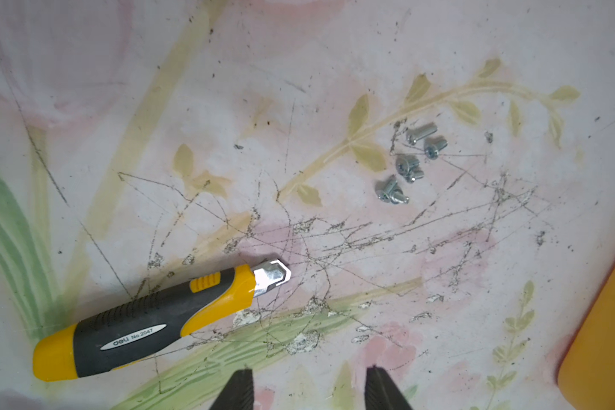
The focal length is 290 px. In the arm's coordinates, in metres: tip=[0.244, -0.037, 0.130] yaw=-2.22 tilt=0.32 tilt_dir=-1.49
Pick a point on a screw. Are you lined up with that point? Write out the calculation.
Screw: pixel (415, 134)
Spot straight below the gripper: (270, 258)
Gap right in the picture ≈ 0.106 m
Gap up in the picture ≈ 0.078 m
Picture right, in the arm's axes = (cos(yaw), sin(yaw)) = (cos(-2.22), sin(-2.22)) = (-0.605, -0.797)
Picture up, in the arm's axes = (-sin(yaw), cos(yaw)) = (0.797, -0.605)
Move = gap right · picture right + gap up · picture up = 0.106 · (-0.605, -0.797) + 0.078 · (0.797, -0.605) = (-0.002, -0.132) m
New position = tip + move = (0.244, -0.037) + (-0.002, -0.132) = (0.242, -0.169) m
Distance to move = √((-0.002)² + (-0.132)²) = 0.132 m
Lined up (within 0.02 m)? 0.132 ≥ 0.02, so no
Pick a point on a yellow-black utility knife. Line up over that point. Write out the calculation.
Yellow-black utility knife: pixel (133, 330)
Spot straight below the gripper: (270, 258)
Gap right in the picture ≈ -0.086 m
Gap up in the picture ≈ -0.029 m
Picture right, in the arm's axes = (cos(yaw), sin(yaw)) = (cos(-2.22), sin(-2.22)) = (-0.605, -0.797)
Picture up, in the arm's axes = (-sin(yaw), cos(yaw)) = (0.797, -0.605)
Move = gap right · picture right + gap up · picture up = -0.086 · (-0.605, -0.797) + (-0.029) · (0.797, -0.605) = (0.029, 0.086) m
New position = tip + move = (0.244, -0.037) + (0.029, 0.086) = (0.273, 0.049) m
Distance to move = √(0.029² + 0.086²) = 0.091 m
Lined up already (within 0.02 m)? 0.091 ≥ 0.02, so no
